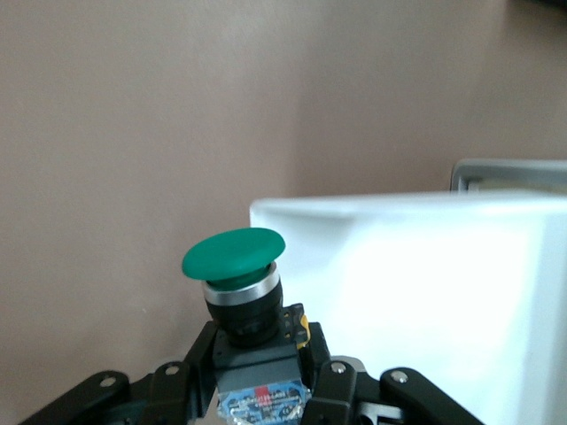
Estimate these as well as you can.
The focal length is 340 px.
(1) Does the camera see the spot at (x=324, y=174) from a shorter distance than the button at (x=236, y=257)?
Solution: No.
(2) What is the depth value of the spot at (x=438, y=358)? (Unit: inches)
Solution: 11.1
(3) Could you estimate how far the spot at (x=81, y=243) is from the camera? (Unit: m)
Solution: 0.279
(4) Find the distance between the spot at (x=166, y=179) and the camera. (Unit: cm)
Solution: 27.6
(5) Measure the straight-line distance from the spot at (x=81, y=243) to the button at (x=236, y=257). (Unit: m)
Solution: 0.219
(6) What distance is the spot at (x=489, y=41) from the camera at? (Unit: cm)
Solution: 27.9
